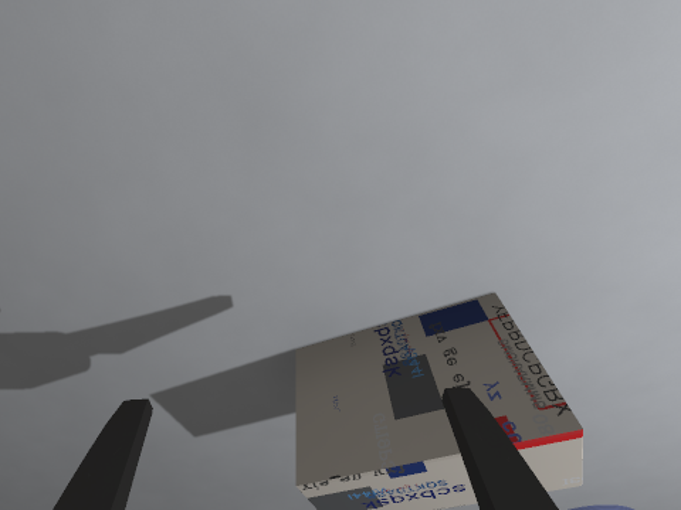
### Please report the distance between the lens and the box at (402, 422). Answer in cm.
Approximately 17.1 cm.

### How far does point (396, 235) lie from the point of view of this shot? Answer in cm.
18.4 cm, roughly.

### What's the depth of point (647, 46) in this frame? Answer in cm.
The depth is 14.8 cm.

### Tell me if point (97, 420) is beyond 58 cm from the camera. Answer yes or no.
no

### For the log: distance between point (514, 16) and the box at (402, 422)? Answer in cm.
Somewhere around 16.1 cm.

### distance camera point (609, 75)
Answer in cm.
Roughly 15.3 cm from the viewpoint.

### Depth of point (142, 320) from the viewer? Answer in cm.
Maybe 20.1 cm.

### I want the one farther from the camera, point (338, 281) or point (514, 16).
Point (338, 281) is farther.

